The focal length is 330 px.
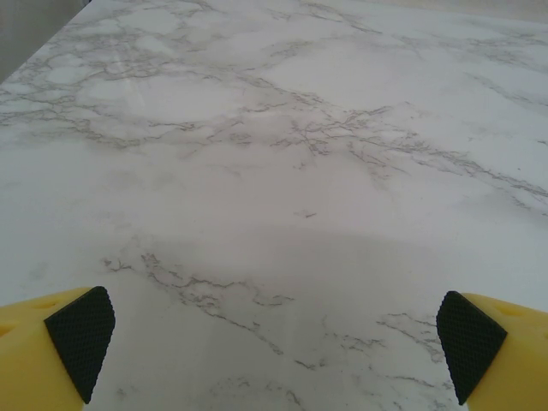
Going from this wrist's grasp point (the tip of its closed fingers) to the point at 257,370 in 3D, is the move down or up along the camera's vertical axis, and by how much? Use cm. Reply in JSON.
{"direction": "down", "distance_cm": 4.1}

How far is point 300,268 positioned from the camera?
17.1 centimetres

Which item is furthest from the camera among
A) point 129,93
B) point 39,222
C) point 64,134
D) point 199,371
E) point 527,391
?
point 129,93

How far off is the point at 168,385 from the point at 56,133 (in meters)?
0.180

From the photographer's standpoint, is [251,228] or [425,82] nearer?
[251,228]

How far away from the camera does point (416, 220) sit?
19.0cm

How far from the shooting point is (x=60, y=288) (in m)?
0.160

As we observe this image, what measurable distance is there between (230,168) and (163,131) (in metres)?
0.057

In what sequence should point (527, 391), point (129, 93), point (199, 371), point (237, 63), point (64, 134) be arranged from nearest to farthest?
point (527, 391), point (199, 371), point (64, 134), point (129, 93), point (237, 63)

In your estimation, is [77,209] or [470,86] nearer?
[77,209]

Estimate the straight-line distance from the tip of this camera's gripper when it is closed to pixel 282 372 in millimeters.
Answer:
63

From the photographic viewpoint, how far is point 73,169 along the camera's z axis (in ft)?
0.668

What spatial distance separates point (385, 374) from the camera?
0.469 feet

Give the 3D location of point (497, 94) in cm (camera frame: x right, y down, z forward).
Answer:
(17.7, -8.7, 26.0)

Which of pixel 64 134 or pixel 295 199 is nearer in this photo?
pixel 295 199

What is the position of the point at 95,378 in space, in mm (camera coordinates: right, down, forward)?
(-48, 47, 90)

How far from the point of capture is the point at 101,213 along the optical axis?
0.610ft

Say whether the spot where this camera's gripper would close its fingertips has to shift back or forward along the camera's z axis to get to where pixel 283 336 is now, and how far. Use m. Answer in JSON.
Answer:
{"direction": "forward", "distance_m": 0.056}

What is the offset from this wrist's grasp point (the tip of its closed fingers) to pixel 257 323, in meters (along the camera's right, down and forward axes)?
(-0.008, 0.025, 0.059)

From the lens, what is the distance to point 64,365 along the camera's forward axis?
77 millimetres

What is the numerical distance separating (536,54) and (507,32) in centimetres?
3.8

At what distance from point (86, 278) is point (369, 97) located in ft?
0.730

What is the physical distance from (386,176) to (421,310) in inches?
3.28

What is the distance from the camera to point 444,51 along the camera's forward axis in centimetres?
29.4

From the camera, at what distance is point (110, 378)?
0.139m

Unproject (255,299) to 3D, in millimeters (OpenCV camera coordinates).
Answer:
(-8, 45, 161)

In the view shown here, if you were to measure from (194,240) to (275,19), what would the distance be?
0.246 meters
